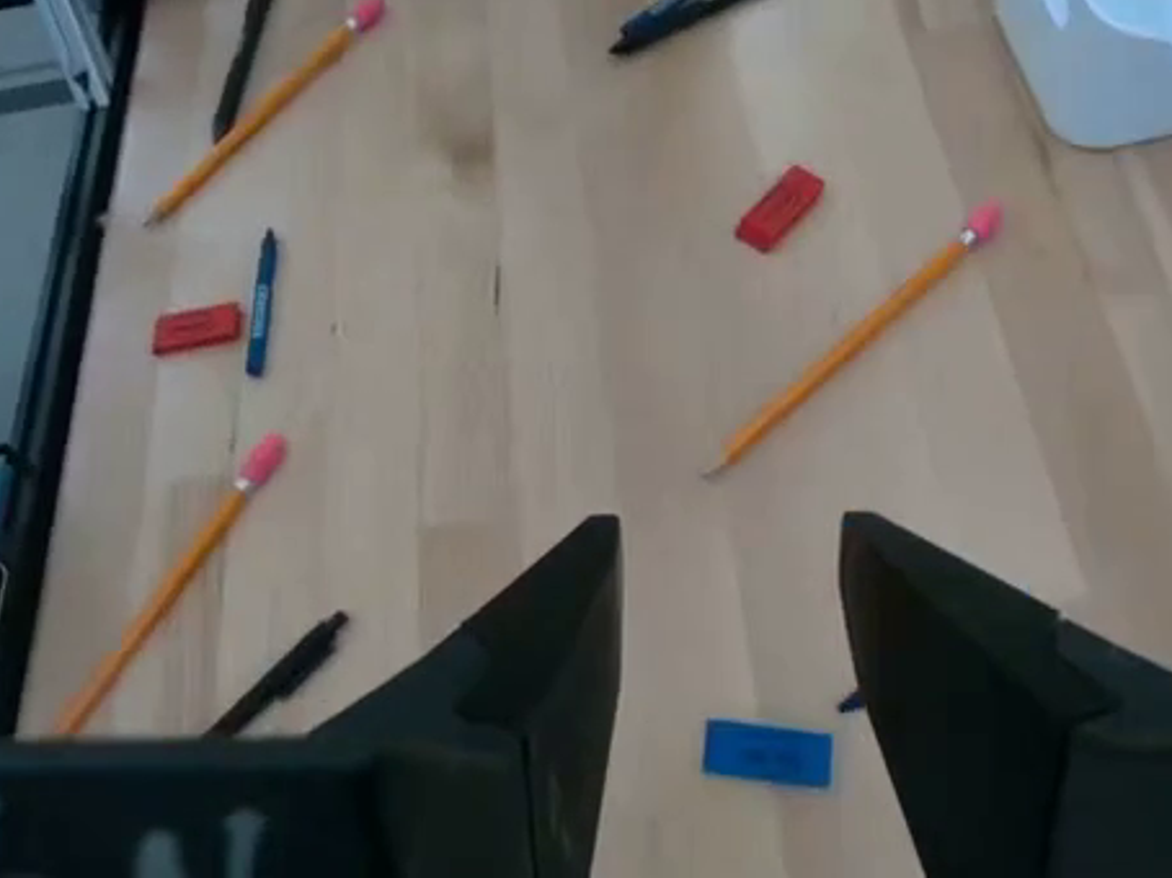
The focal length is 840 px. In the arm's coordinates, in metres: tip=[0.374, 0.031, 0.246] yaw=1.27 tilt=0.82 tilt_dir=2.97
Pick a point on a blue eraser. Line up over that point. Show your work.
Blue eraser: at (767, 750)
Going straight down, the gripper lands at: (771, 730)
Error right in the picture ~ -0.002 m
Error up in the picture ~ -0.008 m
Picture right, in the arm's axes = (cos(yaw), sin(yaw)) = (cos(1.27), sin(1.27)) = (0.296, 0.955)
Picture up, in the arm's axes = (-sin(yaw), cos(yaw)) = (-0.955, 0.296)
Move = error right * picture right + error up * picture up = -0.002 * (0.296, 0.955) + (-0.008) * (-0.955, 0.296) = (0.007, -0.004) m
Goal = tip + move = (0.374, 0.031) + (0.007, -0.004) = (0.381, 0.027) m
Length of the move = sqrt(0.007**2 + (-0.004)**2) = 0.008 m
Lined up already (within 0.02 m)? 0.008 < 0.02, so yes
